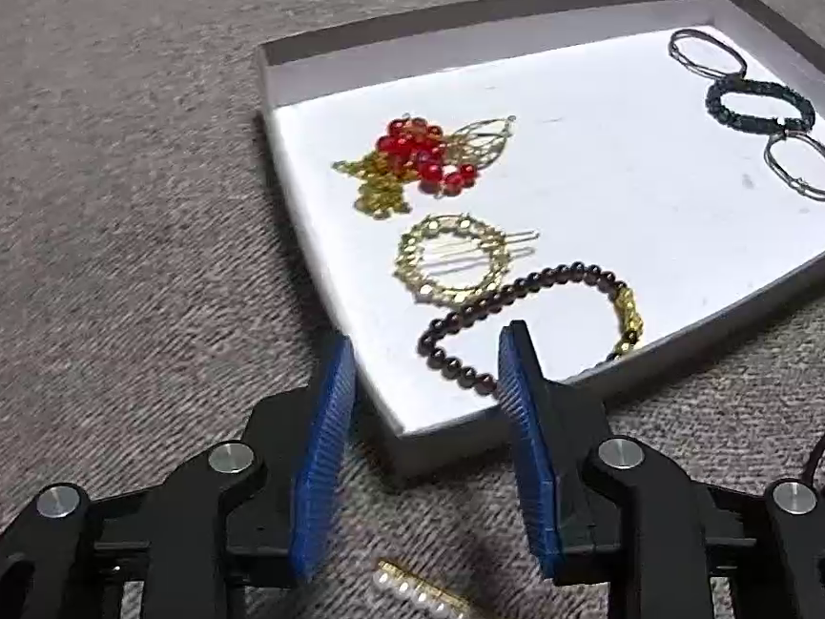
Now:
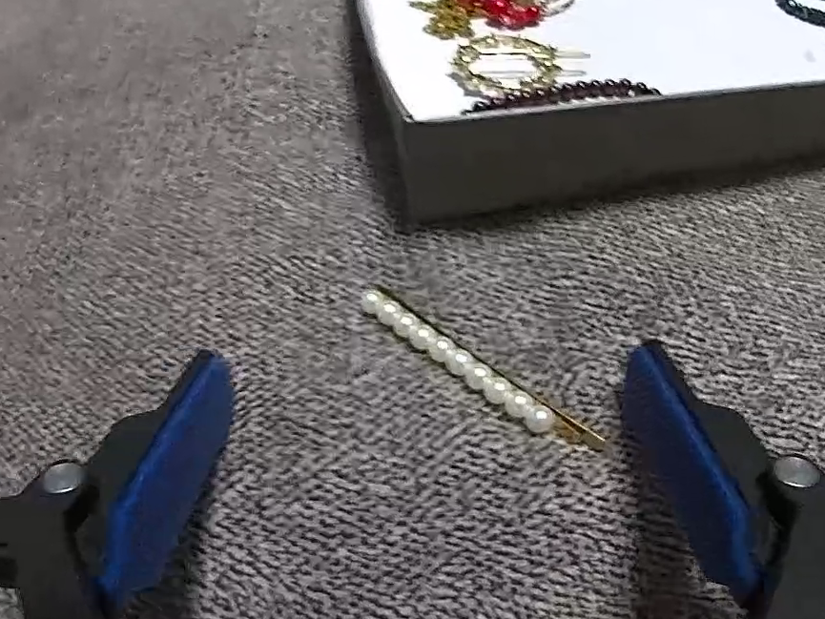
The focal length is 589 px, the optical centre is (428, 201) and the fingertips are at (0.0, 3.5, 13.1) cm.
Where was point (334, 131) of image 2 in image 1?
[286, 357]
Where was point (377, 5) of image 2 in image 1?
[302, 181]
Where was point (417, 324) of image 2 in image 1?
[432, 597]
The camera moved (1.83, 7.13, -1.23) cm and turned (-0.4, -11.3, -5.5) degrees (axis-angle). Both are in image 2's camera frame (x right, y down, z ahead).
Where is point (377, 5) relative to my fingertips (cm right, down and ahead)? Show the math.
In image 1: (302, 181)
Lens distortion: small
With the camera's turn undone = (302, 181) rotated by (0.4, 11.3, 5.5) degrees = (422, 171)
Disparity in y = 171 - 5 = 166 px
Pixels from centre = 171 - 201 = -30 px
Depth = (focal length * move down - pixels from centre * move ahead) / disparity = (589 * 7.13 - (-30) * (-1.23)) / 166 = (4199.57 - 36.9) / 166 = 4162.67 / 166 = 25.1 cm
Right of the camera ~ -2.3 cm
Down from the camera ~ -8.7 cm
Offset = (right, down, depth) - fingertips = (-2.3, -8.7, 25.1) - (0.0, 3.5, 13.1) = (-2.3, -12.2, 12.0) cm
Is that point where the fingertips would close? no
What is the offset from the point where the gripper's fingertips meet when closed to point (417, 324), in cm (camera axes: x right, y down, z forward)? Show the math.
In image 1: (432, 597)
Lens distortion: too large to triangulate
Estimated depth ~ 13.7 cm
Right of the camera = (x - centre x) * depth / focal length = (417 - 428) * 13.7 / 589 = -0.3 cm
Down from the camera = (y - centre y) * depth / focal length = (324 - 201) * 13.7 / 589 = 2.9 cm
Offset = (right, down, depth) - fingertips = (-0.3, 2.9, 13.7) - (0.0, 3.5, 13.1) = (-0.3, -0.6, 0.6) cm
Is that point where the fingertips would close? maybe
